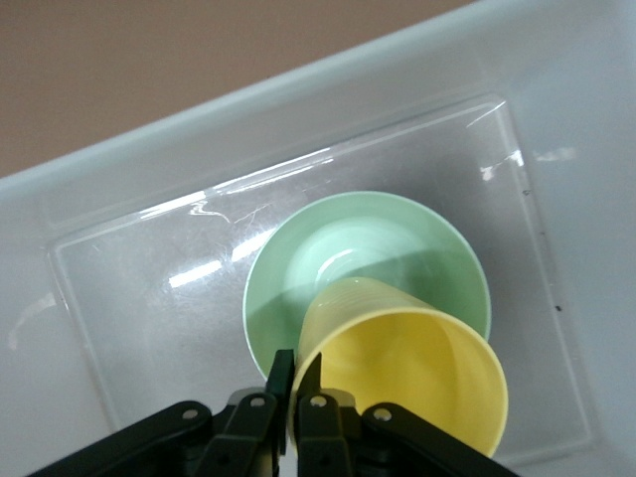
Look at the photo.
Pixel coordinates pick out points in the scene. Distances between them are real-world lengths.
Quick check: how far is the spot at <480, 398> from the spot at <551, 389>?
113 mm.
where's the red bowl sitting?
The bowl is actually light green, and it's on the bottom of the plastic bin.
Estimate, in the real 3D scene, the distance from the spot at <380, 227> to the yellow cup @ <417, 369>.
78 mm.
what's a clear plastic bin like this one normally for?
storing or carrying things
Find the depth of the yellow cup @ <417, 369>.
193 mm.
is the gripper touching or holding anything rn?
Yes, its jaws are on the rim of a cup.
